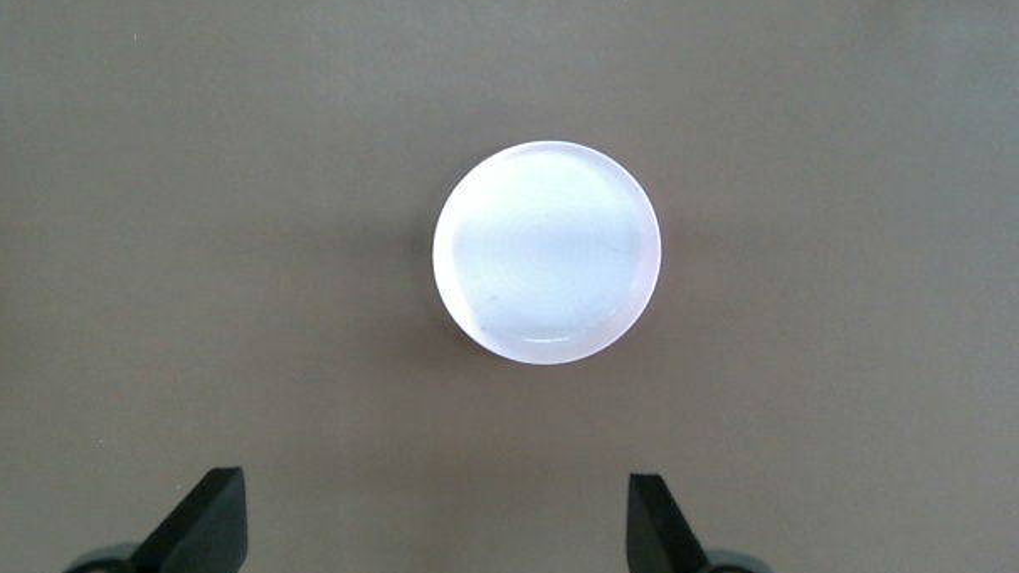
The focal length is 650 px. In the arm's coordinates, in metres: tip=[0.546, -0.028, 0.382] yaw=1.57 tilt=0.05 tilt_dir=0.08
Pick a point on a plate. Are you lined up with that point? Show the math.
Plate: pixel (545, 244)
Going straight down, the gripper lands at: (465, 245)
Offset right in the image ≈ 0.066 m
Offset up in the image ≈ 0.000 m
Image right, in the arm's axes = (cos(yaw), sin(yaw)) = (cos(1.57), sin(1.57)) = (0.001, 1.000)
Image up, in the arm's axes = (-sin(yaw), cos(yaw)) = (-1.000, 0.001)
Move = offset right × image right + offset up × image up = 0.066 × (0.001, 1.000) + 0.000 × (-1.000, 0.001) = (0.000, 0.066) m
Target = tip + move = (0.546, -0.028) + (0.000, 0.066) = (0.546, 0.038) m
Distance to move = √(0.000² + 0.066²) = 0.066 m
Lined up (within 0.02 m)? 0.066 ≥ 0.02, so no
